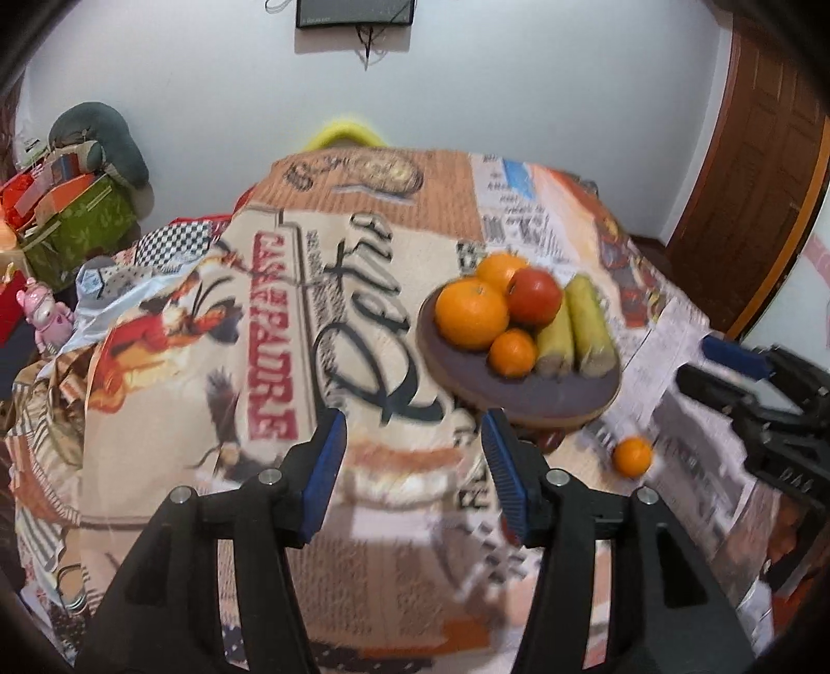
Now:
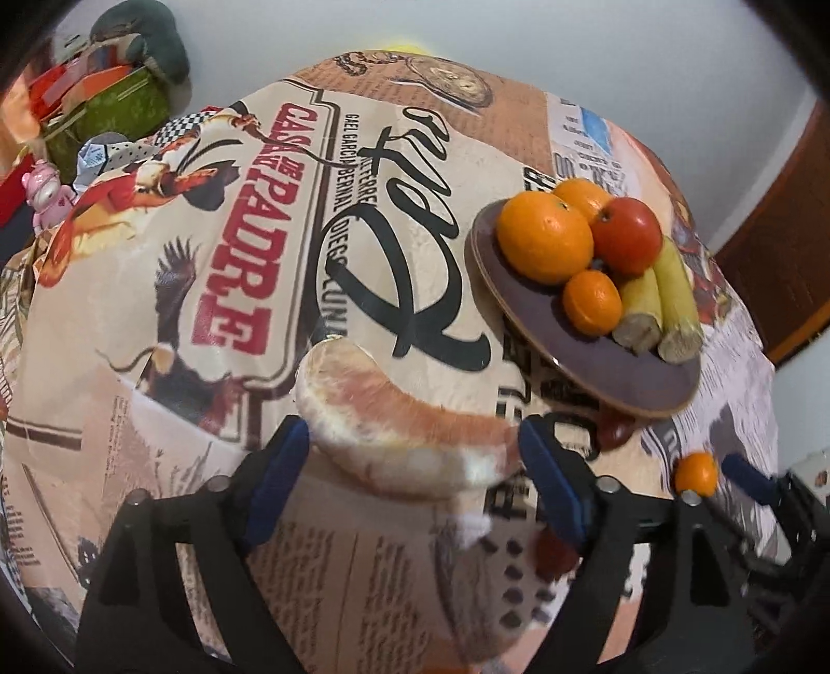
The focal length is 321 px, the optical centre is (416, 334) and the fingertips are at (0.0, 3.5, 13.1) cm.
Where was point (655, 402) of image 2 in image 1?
[580, 412]
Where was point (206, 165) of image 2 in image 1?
[213, 304]
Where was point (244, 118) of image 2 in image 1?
[229, 256]
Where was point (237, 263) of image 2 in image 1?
[264, 382]
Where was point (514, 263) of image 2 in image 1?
[452, 340]
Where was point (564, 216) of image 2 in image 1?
[480, 299]
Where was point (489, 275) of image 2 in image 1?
[434, 356]
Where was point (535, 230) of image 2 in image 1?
[461, 315]
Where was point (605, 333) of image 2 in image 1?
[528, 373]
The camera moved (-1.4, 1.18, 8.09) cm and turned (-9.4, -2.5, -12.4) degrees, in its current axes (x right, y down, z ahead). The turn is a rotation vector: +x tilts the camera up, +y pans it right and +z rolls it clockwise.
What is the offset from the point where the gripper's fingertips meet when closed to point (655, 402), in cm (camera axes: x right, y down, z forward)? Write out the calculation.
Same point in image 1: (580, 412)
Lens distortion: too large to triangulate
Estimated depth: about 13.7 cm
Right of the camera: about 13.2 cm
Down from the camera: about 3.8 cm
Offset = (right, down, depth) - fingertips = (13.2, 3.8, 13.7) - (0.0, 3.5, 13.1) = (13.2, 0.3, 0.6) cm
Is that point where the fingertips would close? no
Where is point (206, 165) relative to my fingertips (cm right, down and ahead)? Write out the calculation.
Same point in image 1: (213, 304)
Lens distortion: too large to triangulate
Estimated depth: about 15.6 cm
Right of the camera: about -13.9 cm
Down from the camera: about -11.2 cm
Offset = (right, down, depth) - fingertips = (-13.9, -11.2, 15.6) - (0.0, 3.5, 13.1) = (-13.9, -14.7, 2.5) cm
Is that point where the fingertips would close? no
